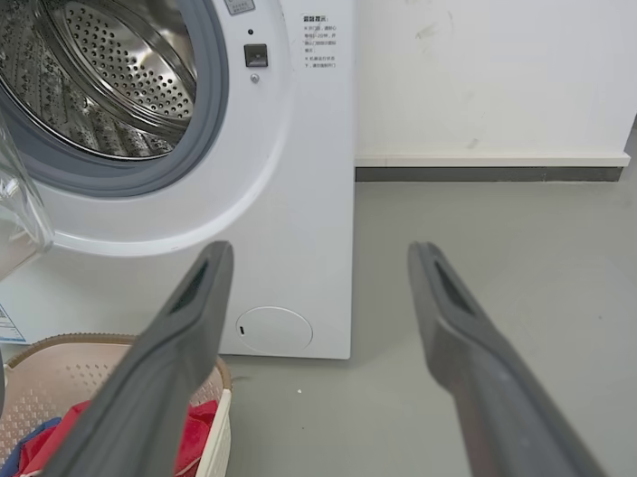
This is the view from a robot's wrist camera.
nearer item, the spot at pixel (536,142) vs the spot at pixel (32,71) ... the spot at pixel (32,71)
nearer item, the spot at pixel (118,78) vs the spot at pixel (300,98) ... the spot at pixel (300,98)
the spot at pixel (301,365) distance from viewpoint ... 72.1 centimeters
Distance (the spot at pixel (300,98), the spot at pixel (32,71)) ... 55.6 centimeters
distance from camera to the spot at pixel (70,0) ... 75.6 centimeters
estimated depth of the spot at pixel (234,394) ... 68.3 centimeters
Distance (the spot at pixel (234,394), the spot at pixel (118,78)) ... 61.8 centimeters
